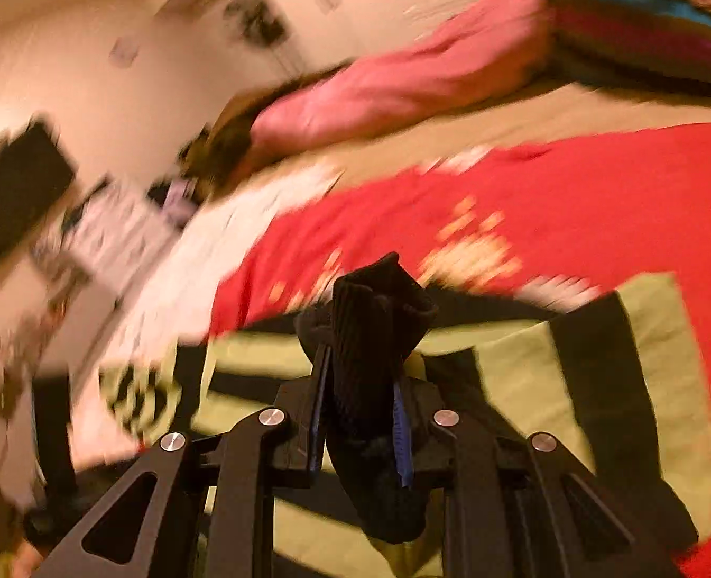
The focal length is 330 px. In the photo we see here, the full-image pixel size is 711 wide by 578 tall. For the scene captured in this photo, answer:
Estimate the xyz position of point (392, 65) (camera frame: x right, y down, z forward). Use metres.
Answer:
(0.088, -0.532, 0.639)

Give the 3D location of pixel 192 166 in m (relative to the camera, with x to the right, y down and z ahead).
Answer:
(-0.559, -0.410, 0.949)

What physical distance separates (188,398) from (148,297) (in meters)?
0.58

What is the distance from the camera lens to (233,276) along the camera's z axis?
0.47 m

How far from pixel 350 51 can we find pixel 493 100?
80.15 inches

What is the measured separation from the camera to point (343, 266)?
1.280 ft

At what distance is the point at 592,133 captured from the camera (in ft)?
1.11

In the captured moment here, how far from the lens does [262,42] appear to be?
241.6cm

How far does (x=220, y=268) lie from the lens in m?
0.61

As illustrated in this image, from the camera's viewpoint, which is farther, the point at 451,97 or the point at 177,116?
the point at 177,116

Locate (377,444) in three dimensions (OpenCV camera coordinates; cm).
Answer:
(0.7, 5.1, 9.7)

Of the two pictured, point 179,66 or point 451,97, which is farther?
point 179,66

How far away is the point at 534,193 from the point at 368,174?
1.114 ft

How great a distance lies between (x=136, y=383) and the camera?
440 millimetres

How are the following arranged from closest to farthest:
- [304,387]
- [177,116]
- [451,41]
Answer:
[304,387] → [451,41] → [177,116]

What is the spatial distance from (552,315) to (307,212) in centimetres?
41.0

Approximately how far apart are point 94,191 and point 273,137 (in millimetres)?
1251

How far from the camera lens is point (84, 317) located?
3.615 ft

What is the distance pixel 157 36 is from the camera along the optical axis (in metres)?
1.79

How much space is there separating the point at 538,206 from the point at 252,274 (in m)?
0.38

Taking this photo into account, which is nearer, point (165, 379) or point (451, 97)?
point (165, 379)

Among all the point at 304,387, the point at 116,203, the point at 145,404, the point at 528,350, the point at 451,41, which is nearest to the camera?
the point at 304,387

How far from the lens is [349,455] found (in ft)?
0.33
